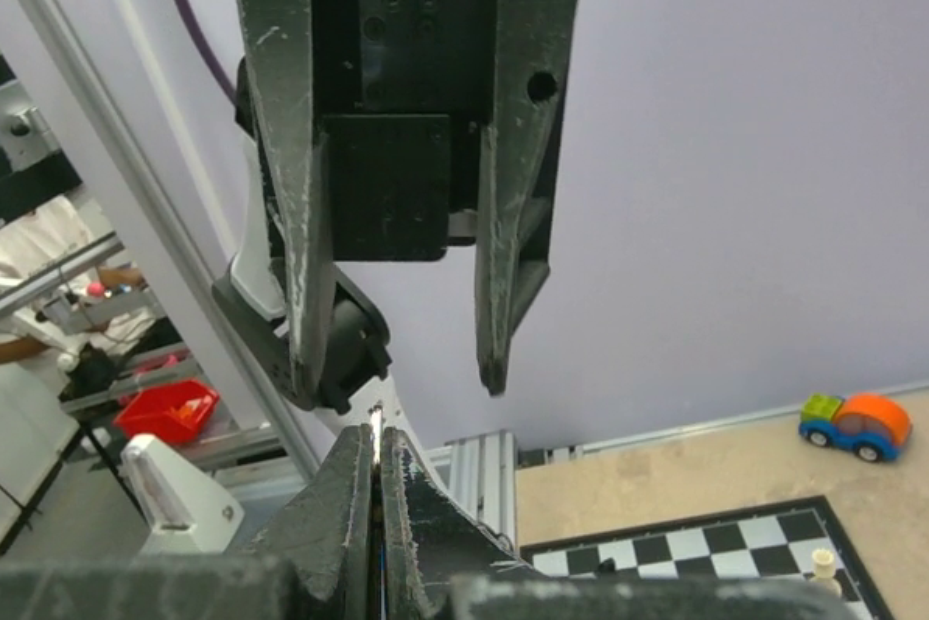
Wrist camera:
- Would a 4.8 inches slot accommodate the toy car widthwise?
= Yes.
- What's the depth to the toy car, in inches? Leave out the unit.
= 28.0
